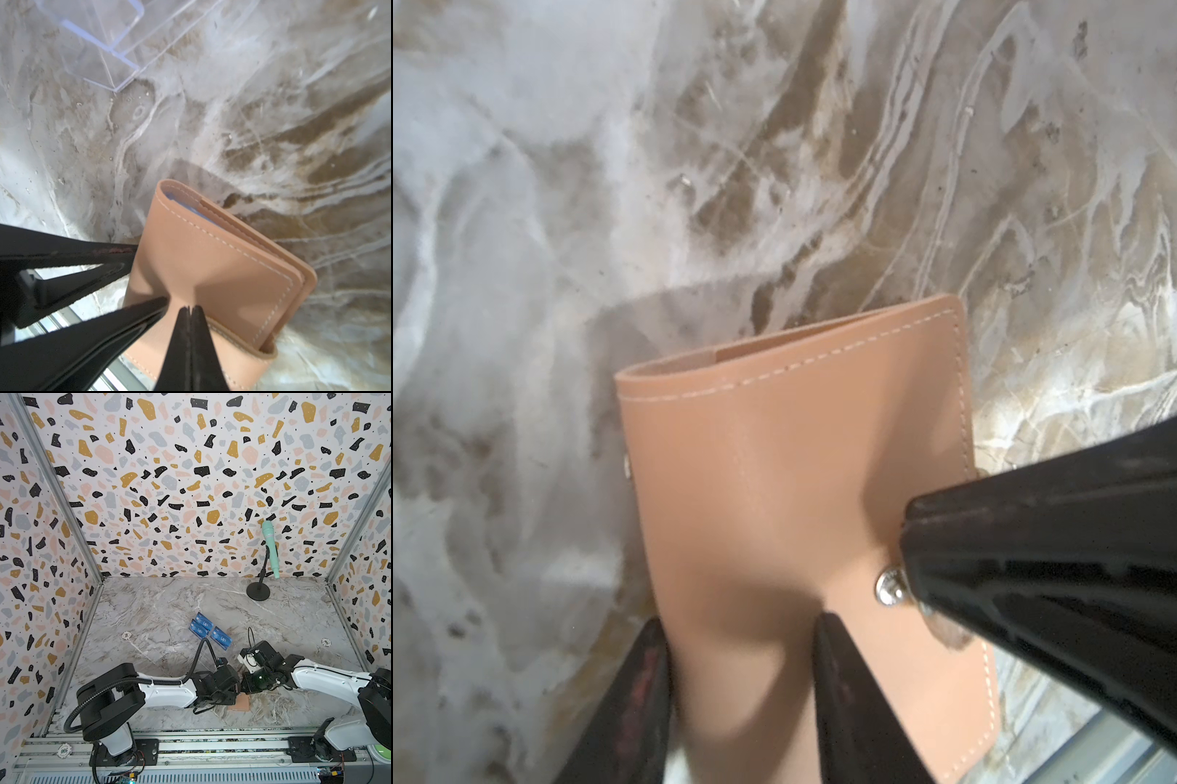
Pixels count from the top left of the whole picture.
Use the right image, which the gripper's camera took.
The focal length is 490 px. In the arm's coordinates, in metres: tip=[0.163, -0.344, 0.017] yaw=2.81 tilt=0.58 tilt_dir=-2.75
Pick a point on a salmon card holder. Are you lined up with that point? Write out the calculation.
Salmon card holder: at (792, 478)
Spot straight below the gripper: (737, 653)
Error right in the image ≈ 0.006 m
Error up in the image ≈ 0.034 m
Image right, in the arm's axes = (cos(yaw), sin(yaw)) = (cos(2.81), sin(2.81)) = (-0.946, 0.326)
Image up, in the arm's axes = (-sin(yaw), cos(yaw)) = (-0.326, -0.946)
Move = error right * image right + error up * image up = 0.006 * (-0.946, 0.326) + 0.034 * (-0.326, -0.946) = (-0.017, -0.030) m
New position = tip + move = (0.163, -0.344) + (-0.017, -0.030) = (0.146, -0.374) m
Distance to move = sqrt((-0.017)^2 + (-0.030)^2) = 0.034 m
Lined up (within 0.02 m)? 0.034 >= 0.02, so no
